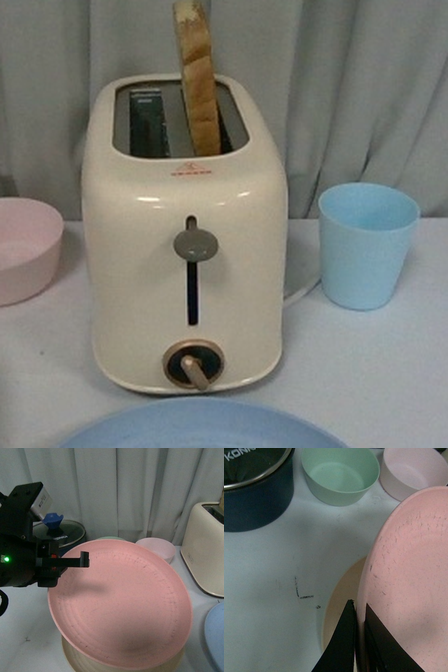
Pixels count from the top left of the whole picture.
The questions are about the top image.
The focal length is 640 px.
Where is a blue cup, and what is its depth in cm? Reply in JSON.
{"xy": [366, 242], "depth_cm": 45.2}
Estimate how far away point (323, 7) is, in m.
0.49
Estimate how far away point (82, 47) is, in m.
0.50
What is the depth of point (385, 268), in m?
0.47
